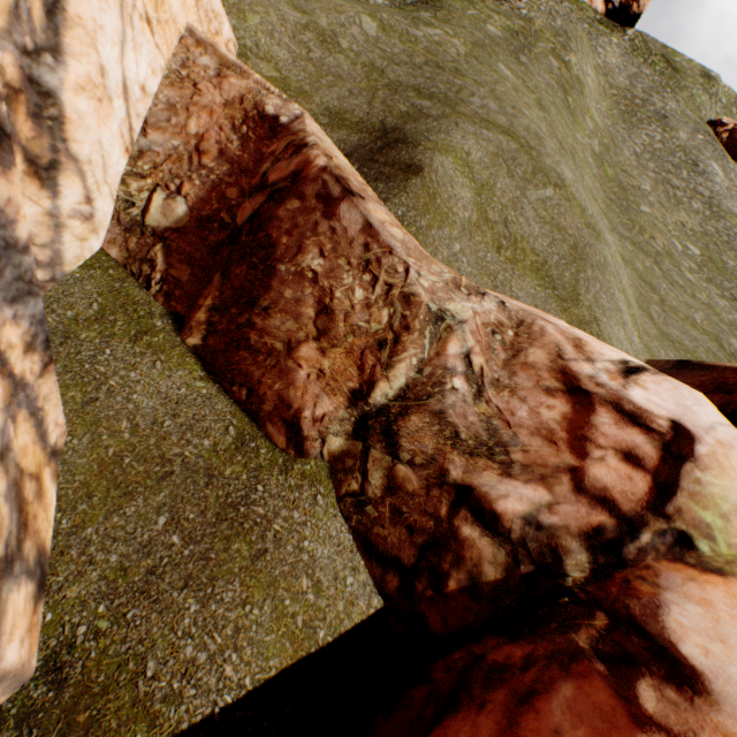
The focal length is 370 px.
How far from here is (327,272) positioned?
5242 mm

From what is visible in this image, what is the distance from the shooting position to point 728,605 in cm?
328

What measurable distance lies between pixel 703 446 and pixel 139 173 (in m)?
9.64

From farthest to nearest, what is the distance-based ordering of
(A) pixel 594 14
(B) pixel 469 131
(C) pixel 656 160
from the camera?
(A) pixel 594 14 > (C) pixel 656 160 > (B) pixel 469 131

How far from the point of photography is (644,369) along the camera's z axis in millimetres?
5457

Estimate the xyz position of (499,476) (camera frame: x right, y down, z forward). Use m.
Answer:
(1.55, 1.28, 4.37)

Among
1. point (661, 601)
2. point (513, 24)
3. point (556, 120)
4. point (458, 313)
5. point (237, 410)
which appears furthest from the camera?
point (513, 24)

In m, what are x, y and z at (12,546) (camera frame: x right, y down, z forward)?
(-3.15, 1.57, 3.26)

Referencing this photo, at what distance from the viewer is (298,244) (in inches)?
211

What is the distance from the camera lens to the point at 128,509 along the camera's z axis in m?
4.16

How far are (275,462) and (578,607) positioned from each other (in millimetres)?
3479

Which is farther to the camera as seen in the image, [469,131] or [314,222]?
[469,131]

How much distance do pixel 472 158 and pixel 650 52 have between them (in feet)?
211

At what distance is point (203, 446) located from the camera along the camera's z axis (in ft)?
15.4

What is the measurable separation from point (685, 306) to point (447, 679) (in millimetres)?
18709

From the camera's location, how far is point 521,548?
13.0ft

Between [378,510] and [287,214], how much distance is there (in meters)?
4.34

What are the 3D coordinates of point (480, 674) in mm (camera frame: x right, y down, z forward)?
(941, 2564, 3090)

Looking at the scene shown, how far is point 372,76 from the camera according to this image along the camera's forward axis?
12070 millimetres

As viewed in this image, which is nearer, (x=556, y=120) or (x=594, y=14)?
(x=556, y=120)

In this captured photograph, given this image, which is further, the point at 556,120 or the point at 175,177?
the point at 556,120

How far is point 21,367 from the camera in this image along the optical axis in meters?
3.78

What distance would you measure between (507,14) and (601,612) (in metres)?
33.4
